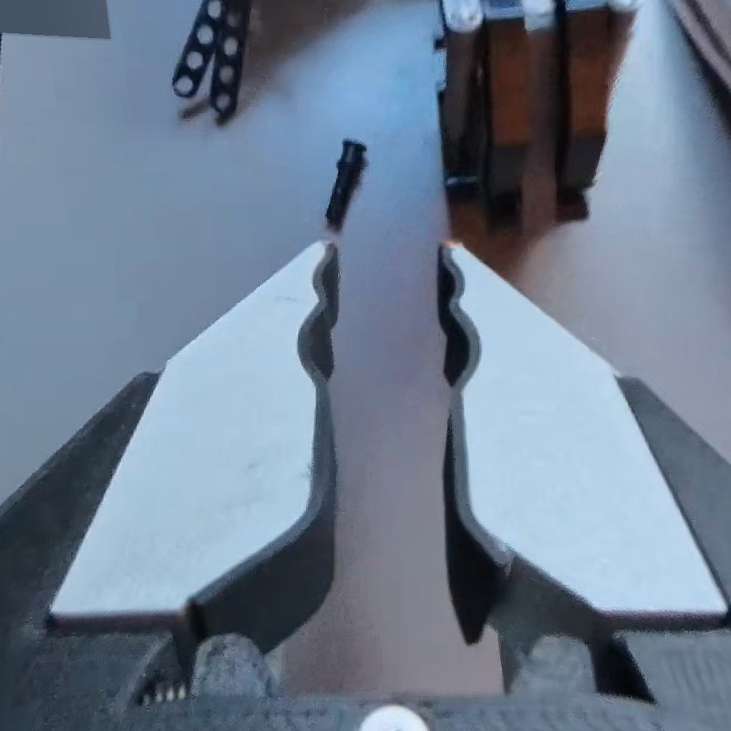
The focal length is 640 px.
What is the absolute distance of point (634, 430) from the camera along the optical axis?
85 mm

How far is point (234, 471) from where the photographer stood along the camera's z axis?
8.1 cm

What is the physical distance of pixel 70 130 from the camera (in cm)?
20.1

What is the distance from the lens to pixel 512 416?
88mm

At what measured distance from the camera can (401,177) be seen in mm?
186

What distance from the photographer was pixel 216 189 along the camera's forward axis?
19.2 cm

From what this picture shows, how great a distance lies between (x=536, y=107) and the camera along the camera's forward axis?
0.439 ft

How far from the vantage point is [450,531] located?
8.1 centimetres
